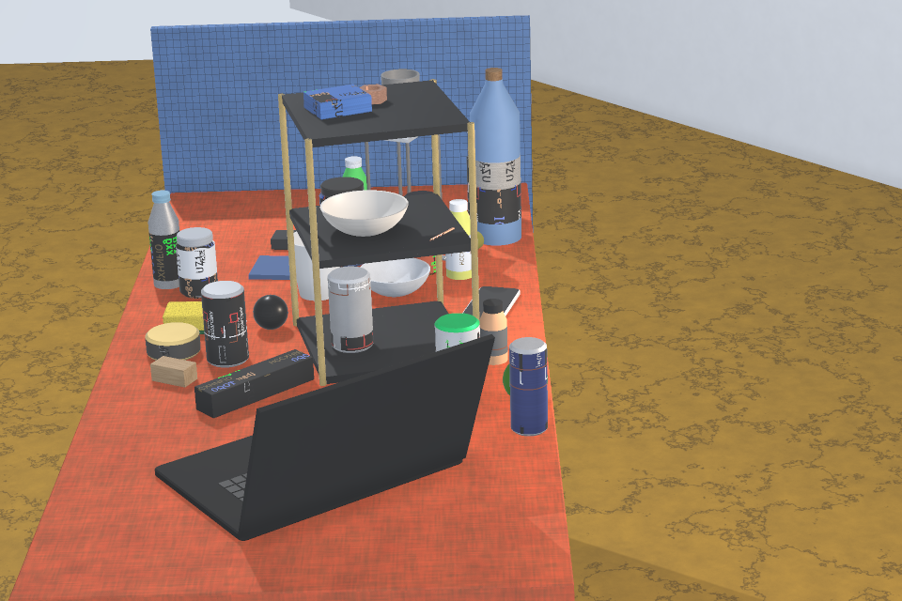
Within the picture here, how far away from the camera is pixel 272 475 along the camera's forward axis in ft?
8.03

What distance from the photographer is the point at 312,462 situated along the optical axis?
2.48 metres

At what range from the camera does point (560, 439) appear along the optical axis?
446.7 centimetres

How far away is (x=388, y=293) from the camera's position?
3.23 m

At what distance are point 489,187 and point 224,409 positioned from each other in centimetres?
78.8

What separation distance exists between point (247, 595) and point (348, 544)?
0.17 m

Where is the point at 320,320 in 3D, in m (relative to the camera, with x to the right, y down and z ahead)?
(-0.194, 0.030, 2.891)

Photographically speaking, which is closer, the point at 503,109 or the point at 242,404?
the point at 242,404

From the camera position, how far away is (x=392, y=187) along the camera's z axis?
3.77 meters

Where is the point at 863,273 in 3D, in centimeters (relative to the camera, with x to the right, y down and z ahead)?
(113.9, -7.4, 535.1)

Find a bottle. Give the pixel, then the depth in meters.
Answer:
(497,161), 3.401 meters

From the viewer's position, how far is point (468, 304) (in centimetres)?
319.2

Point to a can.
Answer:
(528, 386)

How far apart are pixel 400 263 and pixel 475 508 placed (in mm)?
834

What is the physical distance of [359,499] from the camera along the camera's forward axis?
2.59 meters

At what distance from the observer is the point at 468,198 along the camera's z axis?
3.59 metres

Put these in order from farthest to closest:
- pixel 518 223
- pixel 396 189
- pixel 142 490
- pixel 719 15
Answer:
1. pixel 719 15
2. pixel 396 189
3. pixel 518 223
4. pixel 142 490

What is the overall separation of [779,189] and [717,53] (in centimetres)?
65.4

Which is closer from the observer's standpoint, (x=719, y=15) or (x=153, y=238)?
(x=153, y=238)
